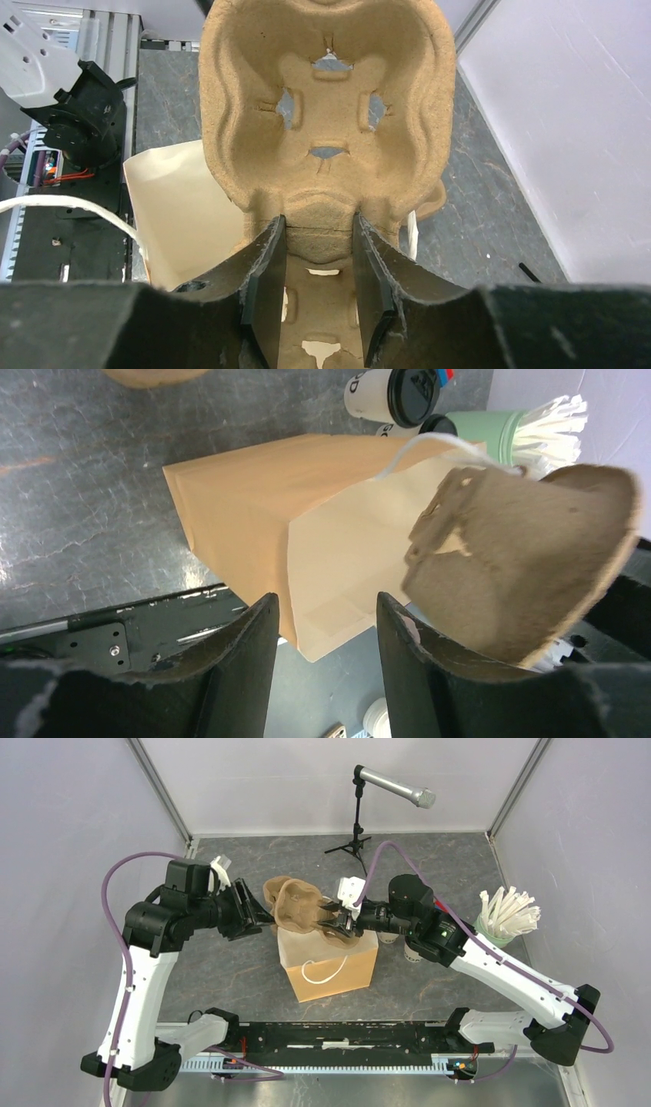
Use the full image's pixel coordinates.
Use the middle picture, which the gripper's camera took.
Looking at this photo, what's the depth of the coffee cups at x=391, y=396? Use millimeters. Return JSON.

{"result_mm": 424}

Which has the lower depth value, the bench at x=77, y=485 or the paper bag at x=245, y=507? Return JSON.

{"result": "paper bag"}

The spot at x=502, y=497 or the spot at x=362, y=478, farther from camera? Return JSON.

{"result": "spot at x=362, y=478"}

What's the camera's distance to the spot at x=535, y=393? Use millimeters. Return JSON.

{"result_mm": 727}

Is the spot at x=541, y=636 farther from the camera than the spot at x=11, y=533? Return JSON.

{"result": false}

